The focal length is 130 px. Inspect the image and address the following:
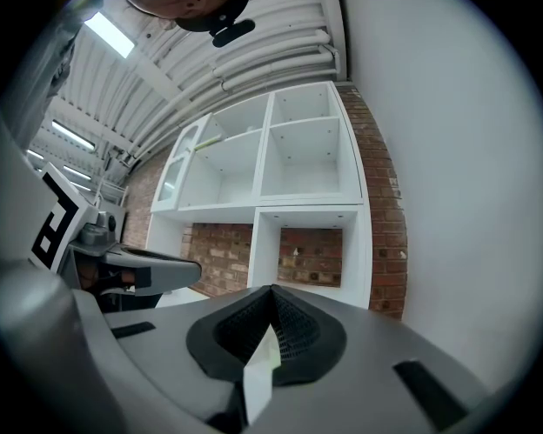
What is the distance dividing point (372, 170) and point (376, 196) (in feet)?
0.496

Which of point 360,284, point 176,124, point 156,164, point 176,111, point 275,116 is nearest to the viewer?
point 360,284

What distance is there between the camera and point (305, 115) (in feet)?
2.041

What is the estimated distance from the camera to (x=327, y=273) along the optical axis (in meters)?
0.522

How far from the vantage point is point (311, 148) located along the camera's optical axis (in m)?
0.519

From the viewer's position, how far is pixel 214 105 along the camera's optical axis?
1.084 meters

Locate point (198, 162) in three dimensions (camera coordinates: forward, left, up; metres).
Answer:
(0.609, 0.380, 0.286)

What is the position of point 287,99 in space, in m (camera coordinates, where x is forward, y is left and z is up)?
(0.545, -0.082, 0.609)

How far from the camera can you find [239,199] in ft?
2.306

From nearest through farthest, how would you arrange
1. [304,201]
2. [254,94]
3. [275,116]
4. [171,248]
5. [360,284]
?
[360,284] → [304,201] → [275,116] → [171,248] → [254,94]

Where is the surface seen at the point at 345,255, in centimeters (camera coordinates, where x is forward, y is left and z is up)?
(40.7, -25.1, -13.1)

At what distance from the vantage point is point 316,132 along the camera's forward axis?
1.429 feet

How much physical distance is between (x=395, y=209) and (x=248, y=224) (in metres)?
0.759

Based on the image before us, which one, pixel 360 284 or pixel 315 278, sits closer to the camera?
pixel 360 284

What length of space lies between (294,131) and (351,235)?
0.417 m

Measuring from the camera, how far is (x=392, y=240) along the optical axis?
46.3 centimetres

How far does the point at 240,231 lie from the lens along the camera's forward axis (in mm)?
729

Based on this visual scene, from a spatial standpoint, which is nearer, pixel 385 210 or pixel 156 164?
pixel 385 210

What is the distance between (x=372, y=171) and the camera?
0.567 m

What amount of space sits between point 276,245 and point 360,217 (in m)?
0.318

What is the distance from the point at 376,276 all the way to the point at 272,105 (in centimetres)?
88.2

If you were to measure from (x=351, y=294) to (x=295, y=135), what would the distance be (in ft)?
1.839
